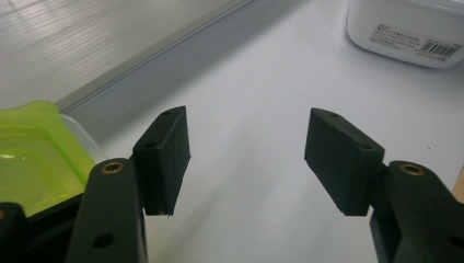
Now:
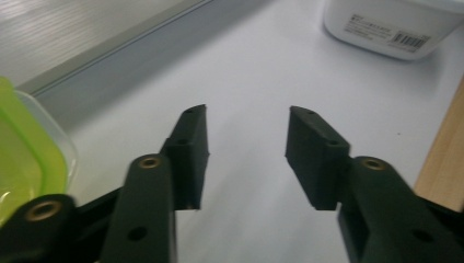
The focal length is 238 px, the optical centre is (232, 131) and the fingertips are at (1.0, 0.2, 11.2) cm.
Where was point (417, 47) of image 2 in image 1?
[448, 56]
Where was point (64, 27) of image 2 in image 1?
[93, 44]
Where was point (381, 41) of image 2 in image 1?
[409, 50]
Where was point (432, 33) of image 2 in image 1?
out of view
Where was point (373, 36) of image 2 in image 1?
[400, 45]
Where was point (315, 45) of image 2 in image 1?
[339, 55]
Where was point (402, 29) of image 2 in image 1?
[431, 37]
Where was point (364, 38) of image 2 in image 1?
[391, 48]
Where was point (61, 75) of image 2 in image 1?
[94, 89]
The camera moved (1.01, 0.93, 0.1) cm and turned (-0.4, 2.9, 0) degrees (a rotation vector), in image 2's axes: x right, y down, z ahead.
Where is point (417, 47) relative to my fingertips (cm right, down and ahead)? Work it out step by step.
In image 1: (448, 56)
Lens distortion: small
With the camera's turn undone = (448, 56) rotated by (0.4, -2.9, 0) degrees = (427, 57)
Disparity in x = 427 - 417 = 10 px
Pixels from centre = 427 - 232 = 195 px
Depth = (focal length * move right - pixels from centre * move ahead) / disparity = (238 * 1.01 - 195 * 0.1) / 10 = (240.38 - 19.5) / 10 = 220.88 / 10 = 22.1 cm
Right of the camera ~ 17.4 cm
Down from the camera ~ -7.8 cm
Offset = (right, down, depth) - fingertips = (17.4, -7.8, 22.1) - (1.0, 0.2, 11.2) = (16.4, -8.0, 10.9) cm
Would closing now pinch that exact spot? no
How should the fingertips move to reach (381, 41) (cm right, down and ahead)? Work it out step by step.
In image 1: (409, 50)
Lens distortion: small
With the camera's turn undone = (409, 50) rotated by (0.4, -2.9, 0) degrees = (391, 51)
Disparity in x = 391 - 381 = 10 px
Pixels from centre = 391 - 232 = 159 px
Depth = (focal length * move right - pixels from centre * move ahead) / disparity = (238 * 1.01 - 159 * 0.1) / 10 = (240.38 - 15.9) / 10 = 224.48 / 10 = 22.4 cm
Right of the camera ~ 14.2 cm
Down from the camera ~ -8.6 cm
Offset = (right, down, depth) - fingertips = (14.2, -8.6, 22.4) - (1.0, 0.2, 11.2) = (13.2, -8.8, 11.2) cm
Would closing now pinch that exact spot? no
